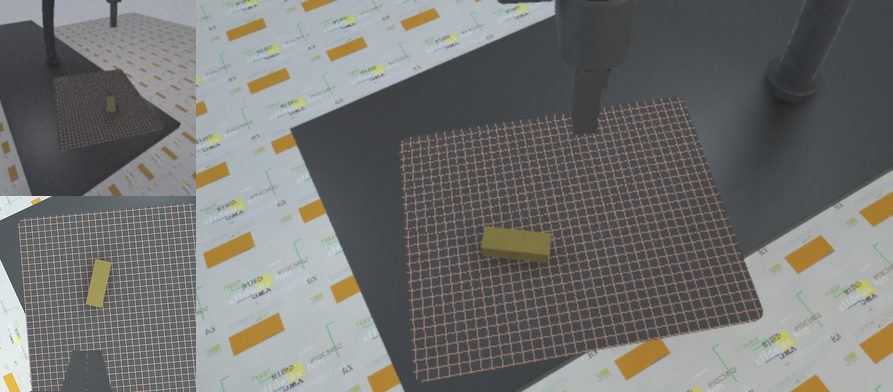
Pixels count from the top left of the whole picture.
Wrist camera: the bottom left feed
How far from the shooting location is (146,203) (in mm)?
468

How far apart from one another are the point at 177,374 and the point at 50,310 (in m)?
0.298

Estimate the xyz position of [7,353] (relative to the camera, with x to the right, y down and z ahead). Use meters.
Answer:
(-0.581, 0.379, 1.360)

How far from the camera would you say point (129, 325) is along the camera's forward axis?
0.459m

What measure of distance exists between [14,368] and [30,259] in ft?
3.687

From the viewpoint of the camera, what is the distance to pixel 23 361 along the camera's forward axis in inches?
53.61

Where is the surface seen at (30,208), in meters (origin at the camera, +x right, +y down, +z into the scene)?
(-0.145, -0.183, 0.460)

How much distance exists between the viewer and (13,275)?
0.455 m

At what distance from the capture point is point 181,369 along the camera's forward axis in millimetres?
460

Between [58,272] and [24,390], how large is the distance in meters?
1.176

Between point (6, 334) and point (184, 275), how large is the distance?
1.219 metres

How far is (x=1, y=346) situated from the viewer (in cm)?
136.0

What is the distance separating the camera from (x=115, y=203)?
0.466 metres

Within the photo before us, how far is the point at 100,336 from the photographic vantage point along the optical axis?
0.457 meters
